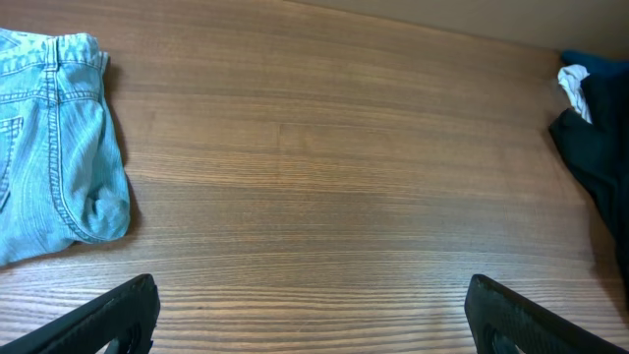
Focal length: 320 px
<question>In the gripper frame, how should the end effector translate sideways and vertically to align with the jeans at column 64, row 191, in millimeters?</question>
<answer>231 left / 67 down</answer>
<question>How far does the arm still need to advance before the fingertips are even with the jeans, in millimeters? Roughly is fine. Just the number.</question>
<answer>184</answer>
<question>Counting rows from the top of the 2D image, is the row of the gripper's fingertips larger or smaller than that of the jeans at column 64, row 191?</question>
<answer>larger</answer>
